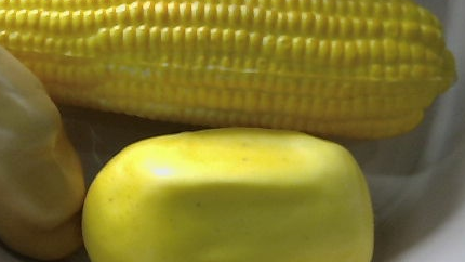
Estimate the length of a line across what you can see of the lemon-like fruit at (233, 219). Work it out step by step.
True size ≈ 8.7 cm
Edges: (83, 219), (372, 219)
Size in pixels = 372 − 83 = 289 px
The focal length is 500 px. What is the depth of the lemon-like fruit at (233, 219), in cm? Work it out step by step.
Distance = focal length × true size ÷ size in pixels = 500 × 8.7 ÷ 289 = 15.1 cm
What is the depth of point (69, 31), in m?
0.159
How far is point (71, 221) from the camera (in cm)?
16.1
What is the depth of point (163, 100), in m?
0.161
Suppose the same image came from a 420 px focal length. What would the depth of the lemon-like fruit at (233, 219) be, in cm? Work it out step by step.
Distance = focal length × true size ÷ size in pixels = 420 × 8.7 ÷ 289 = 12.6 cm
